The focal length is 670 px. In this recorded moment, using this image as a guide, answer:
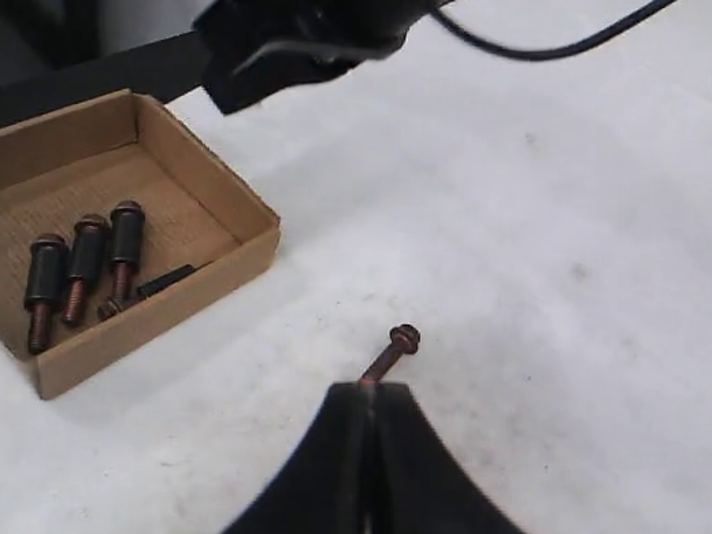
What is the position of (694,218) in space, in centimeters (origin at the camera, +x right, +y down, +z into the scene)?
(28.0, -4.0, 56.2)

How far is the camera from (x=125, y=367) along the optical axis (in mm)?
367

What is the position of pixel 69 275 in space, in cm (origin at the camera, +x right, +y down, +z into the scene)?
(-15.9, 0.5, 37.7)

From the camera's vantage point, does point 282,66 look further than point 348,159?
No

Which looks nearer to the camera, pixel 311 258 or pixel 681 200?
pixel 311 258

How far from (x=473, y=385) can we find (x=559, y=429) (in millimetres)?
55

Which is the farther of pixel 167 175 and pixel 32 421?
pixel 167 175

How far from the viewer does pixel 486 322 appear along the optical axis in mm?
443

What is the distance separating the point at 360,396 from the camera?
0.359 ft

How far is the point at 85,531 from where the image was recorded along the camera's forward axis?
312 mm

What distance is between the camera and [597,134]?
61.4 cm

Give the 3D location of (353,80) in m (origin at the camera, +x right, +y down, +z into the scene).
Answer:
(-0.002, -0.164, 0.587)

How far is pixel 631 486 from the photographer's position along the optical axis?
0.390 m

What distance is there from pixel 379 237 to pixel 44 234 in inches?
8.34

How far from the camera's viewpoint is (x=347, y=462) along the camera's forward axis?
0.089 meters

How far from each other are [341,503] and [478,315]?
0.375 meters

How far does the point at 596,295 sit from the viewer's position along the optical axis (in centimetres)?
48.1

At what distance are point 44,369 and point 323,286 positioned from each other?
0.171 metres

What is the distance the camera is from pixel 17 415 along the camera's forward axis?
1.109 feet

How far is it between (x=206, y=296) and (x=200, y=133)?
0.519ft

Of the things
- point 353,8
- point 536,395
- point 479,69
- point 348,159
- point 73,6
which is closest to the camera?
point 353,8

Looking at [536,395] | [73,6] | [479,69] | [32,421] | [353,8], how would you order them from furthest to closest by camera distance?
[73,6] > [479,69] > [536,395] > [32,421] > [353,8]

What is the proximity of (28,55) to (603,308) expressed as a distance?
5.123 feet
